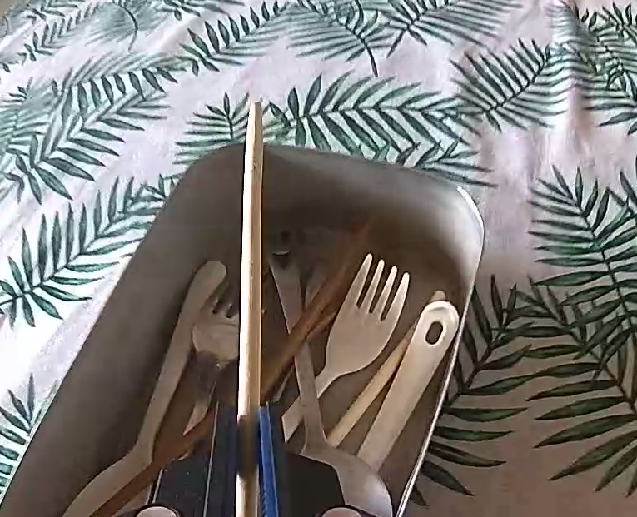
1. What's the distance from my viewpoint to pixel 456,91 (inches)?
11.7 inches
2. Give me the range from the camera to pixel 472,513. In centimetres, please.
17.0 centimetres
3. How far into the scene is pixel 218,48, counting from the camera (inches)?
13.9 inches
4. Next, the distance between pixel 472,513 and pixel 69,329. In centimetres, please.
20.2 centimetres
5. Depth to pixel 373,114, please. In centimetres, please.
29.3 centimetres
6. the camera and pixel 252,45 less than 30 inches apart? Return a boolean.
True
